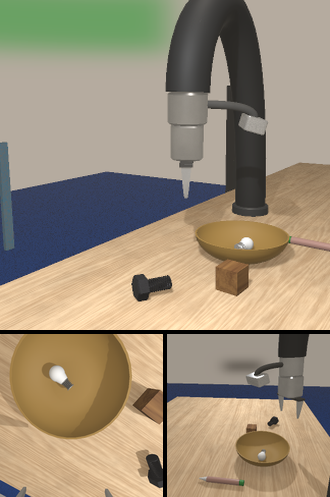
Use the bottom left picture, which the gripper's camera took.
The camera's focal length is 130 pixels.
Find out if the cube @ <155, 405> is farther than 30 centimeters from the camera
No.

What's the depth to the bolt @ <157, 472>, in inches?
9.2 inches.

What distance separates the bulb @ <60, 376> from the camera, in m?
0.189 meters.

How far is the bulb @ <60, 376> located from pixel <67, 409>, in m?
0.057 meters.

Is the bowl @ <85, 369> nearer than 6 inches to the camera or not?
No.

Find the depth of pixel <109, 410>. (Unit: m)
0.203 meters.

